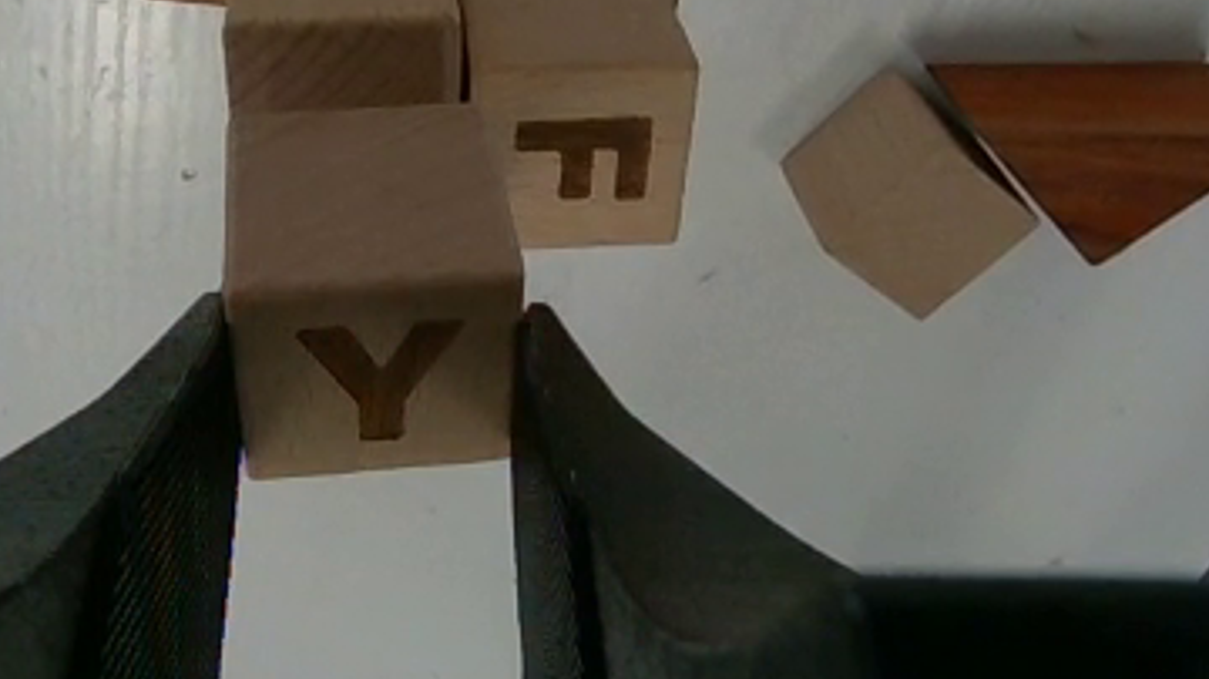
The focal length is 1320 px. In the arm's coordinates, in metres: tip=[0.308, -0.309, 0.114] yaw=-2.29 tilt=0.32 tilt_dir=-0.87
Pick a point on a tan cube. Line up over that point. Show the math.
Tan cube: at (344, 18)
Spot straight below the gripper: (379, 326)
Error right in the picture ≈ -0.003 m
Error up in the picture ≈ 0.022 m
Picture right, in the arm's axes = (cos(yaw), sin(yaw)) = (cos(-2.29), sin(-2.29)) = (-0.659, -0.752)
Picture up, in the arm's axes = (-sin(yaw), cos(yaw)) = (0.752, -0.659)
Move = error right · picture right + error up · picture up = -0.003 · (-0.659, -0.752) + 0.022 · (0.752, -0.659) = (0.019, -0.012) m
Goal = tip + move = (0.308, -0.309) + (0.019, -0.012) = (0.327, -0.321) m
Distance to move = √(0.019² + (-0.012)²) = 0.022 m
Lined up already (within 0.02 m)? 0.022 ≥ 0.02, so no
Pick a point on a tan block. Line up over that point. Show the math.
Tan block: at (582, 68)
Spot straight below the gripper: (379, 326)
Error right in the picture ≈ 0.027 m
Error up in the picture ≈ 0.015 m
Picture right, in the arm's axes = (cos(yaw), sin(yaw)) = (cos(-2.29), sin(-2.29)) = (-0.659, -0.752)
Picture up, in the arm's axes = (-sin(yaw), cos(yaw)) = (0.752, -0.659)
Move = error right · picture right + error up · picture up = 0.027 · (-0.659, -0.752) + 0.015 · (0.752, -0.659) = (-0.007, -0.030) m
Goal = tip + move = (0.308, -0.309) + (-0.007, -0.030) = (0.301, -0.339) m
Distance to move = √((-0.007)² + (-0.030)²) = 0.031 m
Lined up already (within 0.02 m)? 0.031 ≥ 0.02, so no
